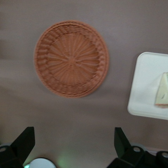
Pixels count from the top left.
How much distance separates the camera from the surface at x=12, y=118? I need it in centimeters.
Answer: 66.4
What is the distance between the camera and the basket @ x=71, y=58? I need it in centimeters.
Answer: 56.2
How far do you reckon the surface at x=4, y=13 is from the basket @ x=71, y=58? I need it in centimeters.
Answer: 33.7
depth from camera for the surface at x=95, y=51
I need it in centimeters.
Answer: 54.0
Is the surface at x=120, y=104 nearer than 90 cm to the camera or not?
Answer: yep
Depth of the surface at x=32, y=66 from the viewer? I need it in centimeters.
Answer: 60.0
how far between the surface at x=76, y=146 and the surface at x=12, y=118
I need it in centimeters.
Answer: 34.4
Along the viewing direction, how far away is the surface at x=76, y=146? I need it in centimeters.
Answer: 65.2
